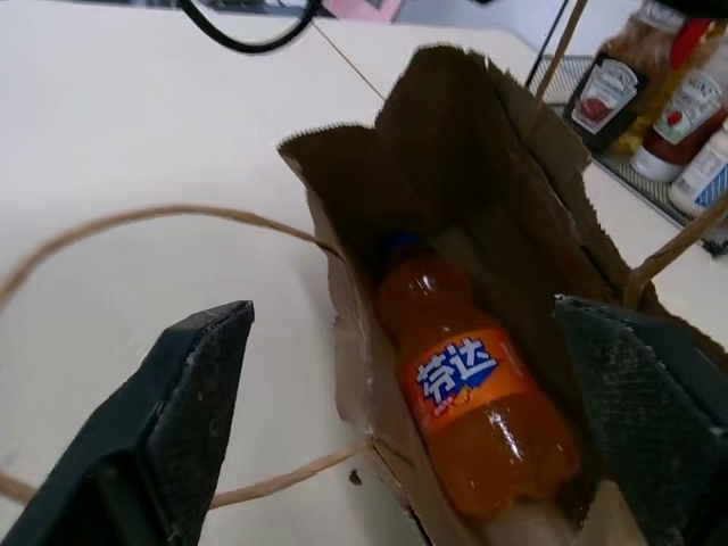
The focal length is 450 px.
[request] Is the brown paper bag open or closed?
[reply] Open
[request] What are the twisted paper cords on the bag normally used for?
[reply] Carrying the bag
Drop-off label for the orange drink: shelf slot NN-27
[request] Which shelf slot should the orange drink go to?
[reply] NN-27
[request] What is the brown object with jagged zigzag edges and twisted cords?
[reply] A paper bag
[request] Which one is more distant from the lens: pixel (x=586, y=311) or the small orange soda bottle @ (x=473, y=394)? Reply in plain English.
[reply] From the camera's viewpoint, the farther of pixel (x=586, y=311) and the small orange soda bottle @ (x=473, y=394) is the small orange soda bottle @ (x=473, y=394).
